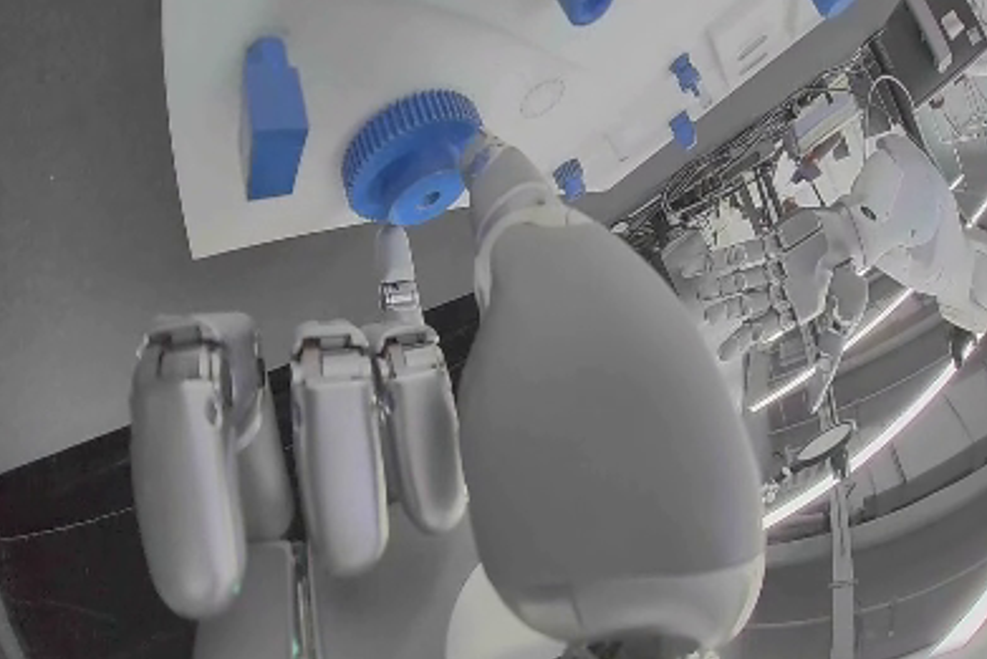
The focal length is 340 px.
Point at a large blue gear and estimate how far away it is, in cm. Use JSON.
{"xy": [400, 165], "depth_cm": 12.0}
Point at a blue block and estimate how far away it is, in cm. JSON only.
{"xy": [278, 127], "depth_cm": 6.1}
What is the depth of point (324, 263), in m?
0.209
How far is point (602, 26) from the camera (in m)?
0.114
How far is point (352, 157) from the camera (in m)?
0.116
